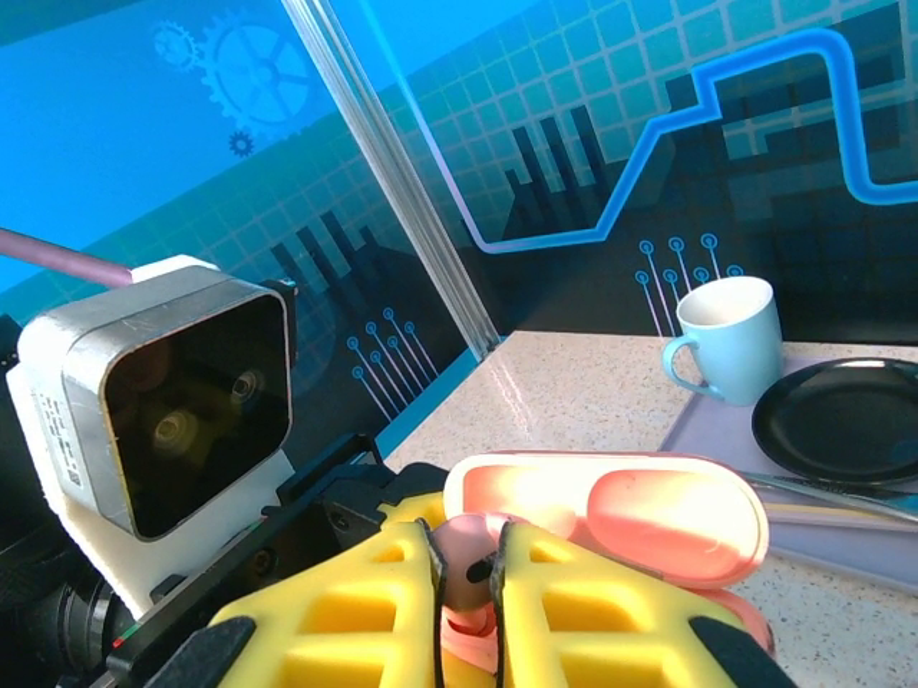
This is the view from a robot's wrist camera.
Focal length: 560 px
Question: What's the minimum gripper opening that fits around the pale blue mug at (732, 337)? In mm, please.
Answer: approx. 98 millimeters

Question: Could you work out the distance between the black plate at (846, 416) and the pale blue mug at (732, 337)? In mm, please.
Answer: approx. 110 millimeters

